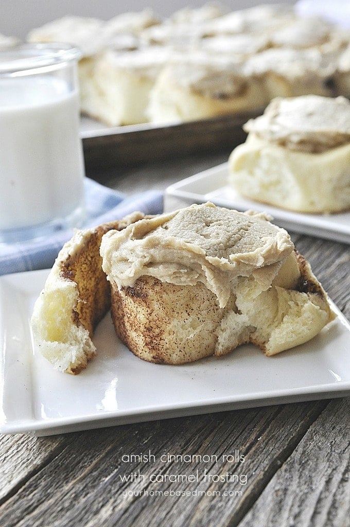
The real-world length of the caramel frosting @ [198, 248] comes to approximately 0.072 metres.
